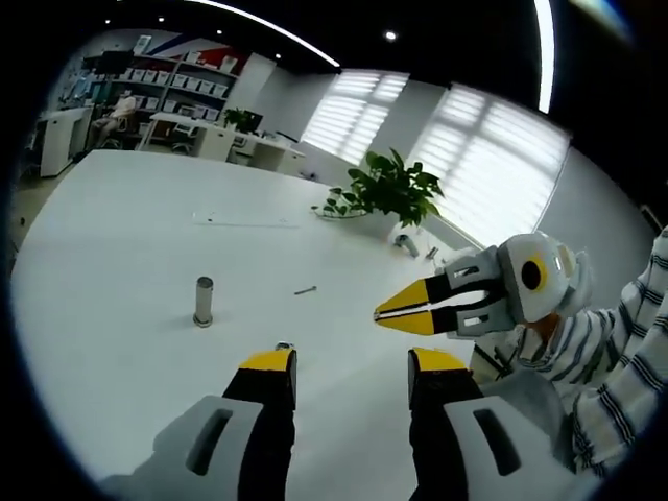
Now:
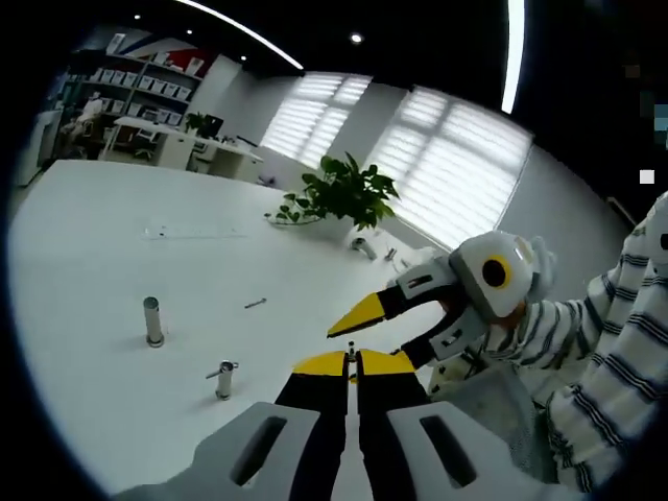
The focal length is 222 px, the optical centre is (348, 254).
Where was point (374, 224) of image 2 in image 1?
[417, 222]
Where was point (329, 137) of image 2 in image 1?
[369, 134]
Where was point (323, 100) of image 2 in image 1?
[361, 97]
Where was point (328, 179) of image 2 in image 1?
[374, 174]
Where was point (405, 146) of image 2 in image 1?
[445, 145]
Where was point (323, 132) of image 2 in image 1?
[363, 128]
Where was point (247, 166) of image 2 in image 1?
[288, 161]
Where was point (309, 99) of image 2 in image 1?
[348, 96]
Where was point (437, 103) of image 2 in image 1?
[476, 102]
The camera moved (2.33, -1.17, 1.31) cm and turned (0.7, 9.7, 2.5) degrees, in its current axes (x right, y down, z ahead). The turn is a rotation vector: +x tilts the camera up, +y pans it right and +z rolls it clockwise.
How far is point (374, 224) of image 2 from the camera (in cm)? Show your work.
Match in image 1: (417, 222)
Lens distortion: small
Corrected for the turn = (417, 222) rotated by (-0.7, -9.7, -2.5) degrees = (376, 224)
Parallax in x = 376 − 374 = 2 px, too small to triangulate
Depth ≈ 93.4 cm
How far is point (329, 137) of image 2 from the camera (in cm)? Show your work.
Match in image 1: (369, 134)
Lens distortion: too large to triangulate
Depth ≈ 300.9 cm
